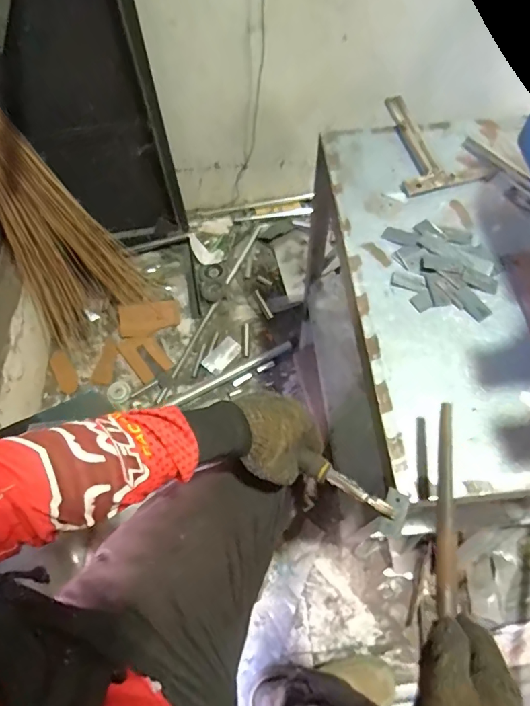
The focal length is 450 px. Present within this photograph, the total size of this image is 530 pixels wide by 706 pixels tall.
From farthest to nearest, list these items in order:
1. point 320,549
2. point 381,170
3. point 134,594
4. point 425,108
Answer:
point 425,108, point 320,549, point 381,170, point 134,594

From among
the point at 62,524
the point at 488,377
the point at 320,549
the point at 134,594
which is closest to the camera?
the point at 62,524

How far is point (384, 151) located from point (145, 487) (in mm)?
617

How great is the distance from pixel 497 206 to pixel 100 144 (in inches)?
33.56

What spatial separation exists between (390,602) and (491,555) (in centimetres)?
23.2

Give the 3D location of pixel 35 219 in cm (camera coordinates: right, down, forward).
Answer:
(-50.3, -29.2, 97.7)

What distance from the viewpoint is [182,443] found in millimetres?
409

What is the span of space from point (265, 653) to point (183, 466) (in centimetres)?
63.7

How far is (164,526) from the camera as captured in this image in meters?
0.487

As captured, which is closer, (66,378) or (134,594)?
(134,594)

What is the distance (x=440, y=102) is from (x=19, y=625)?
1295 mm

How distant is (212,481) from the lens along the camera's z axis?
51.9 cm

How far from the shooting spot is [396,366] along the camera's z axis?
1.797 ft

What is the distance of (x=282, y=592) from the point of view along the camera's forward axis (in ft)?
2.914

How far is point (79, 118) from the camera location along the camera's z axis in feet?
3.136

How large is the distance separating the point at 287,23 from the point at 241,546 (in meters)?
0.999

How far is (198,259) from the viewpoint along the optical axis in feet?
4.123

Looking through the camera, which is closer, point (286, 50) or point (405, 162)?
point (405, 162)

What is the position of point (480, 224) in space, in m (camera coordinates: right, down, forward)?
(0.312, -0.187, 0.647)

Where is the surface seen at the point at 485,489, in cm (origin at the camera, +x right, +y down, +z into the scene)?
(23.6, 14.5, 47.6)

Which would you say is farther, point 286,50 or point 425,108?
point 425,108

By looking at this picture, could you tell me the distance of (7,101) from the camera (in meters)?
0.878

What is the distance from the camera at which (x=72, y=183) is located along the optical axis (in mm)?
1091
